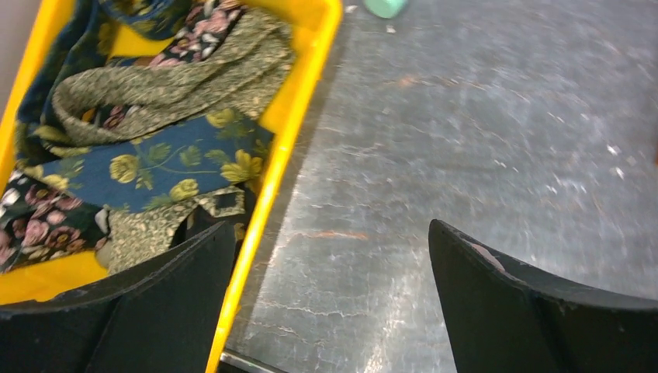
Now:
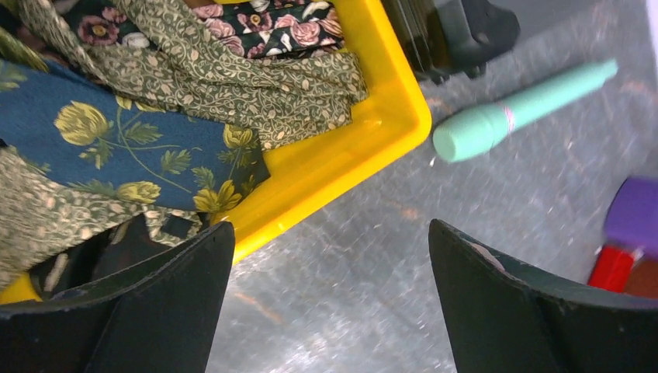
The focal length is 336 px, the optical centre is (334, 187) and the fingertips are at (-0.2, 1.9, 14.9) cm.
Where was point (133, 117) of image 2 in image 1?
[146, 145]
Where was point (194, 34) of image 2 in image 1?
[151, 77]
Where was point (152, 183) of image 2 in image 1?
[187, 179]
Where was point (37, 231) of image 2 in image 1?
[150, 250]
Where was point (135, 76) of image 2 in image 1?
[138, 125]
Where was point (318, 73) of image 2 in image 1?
[240, 38]
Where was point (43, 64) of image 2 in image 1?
[88, 150]
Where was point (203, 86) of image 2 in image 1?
[179, 103]
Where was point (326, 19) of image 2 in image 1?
[222, 2]
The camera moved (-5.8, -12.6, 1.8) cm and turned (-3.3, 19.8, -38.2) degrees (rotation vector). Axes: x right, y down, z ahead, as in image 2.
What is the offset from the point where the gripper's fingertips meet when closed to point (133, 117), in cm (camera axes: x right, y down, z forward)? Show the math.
Same point in image 1: (146, 145)
Lens distortion: small
With the camera's turn undone = (146, 145) rotated by (3.3, -19.8, 38.2) degrees = (58, -75)
Disparity in y = -75 - 117 = -192 px
Pixels from centre = -75 - 187 = -262 px
Depth = (focal length * move down - pixels from centre * move ahead) / disparity = (336 * (-12.6) - (-262) * 1.8) / (-192) = (-4233.6 - (-471.6)) / (-192) = -3762 / (-192) = 19.6 cm
Right of the camera = (x - centre x) * depth / focal length = (133 - 334) * 19.6 / 336 = -11.7 cm
Down from the camera = (y - centre y) * depth / focal length = (117 - 187) * 19.6 / 336 = -4.1 cm
From the fingertips = (right, down, depth) - fingertips = (-11.7, -4.1, 19.6) - (-0.2, 1.9, 14.9) = (-11.5, -6.0, 4.7) cm
Is that point where the fingertips would close? no
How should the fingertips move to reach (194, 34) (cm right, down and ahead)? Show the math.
Same point in image 1: (151, 77)
Lens distortion: small
With the camera's turn undone = (151, 77) rotated by (3.3, -19.8, 38.2) degrees = (122, -134)
Disparity in y = -134 - 34 = -168 px
Pixels from centre = -134 - 187 = -321 px
Depth = (focal length * move down - pixels from centre * move ahead) / disparity = (336 * (-12.6) - (-321) * 1.8) / (-168) = (-4233.6 - (-577.8)) / (-168) = -3655.8 / (-168) = 21.8 cm
Right of the camera = (x - centre x) * depth / focal length = (194 - 334) * 21.8 / 336 = -9.1 cm
Down from the camera = (y - centre y) * depth / focal length = (34 - 187) * 21.8 / 336 = -9.9 cm
From the fingertips = (right, down, depth) - fingertips = (-9.1, -9.9, 21.8) - (-0.2, 1.9, 14.9) = (-8.9, -11.8, 6.9) cm
Is that point where the fingertips would close? no
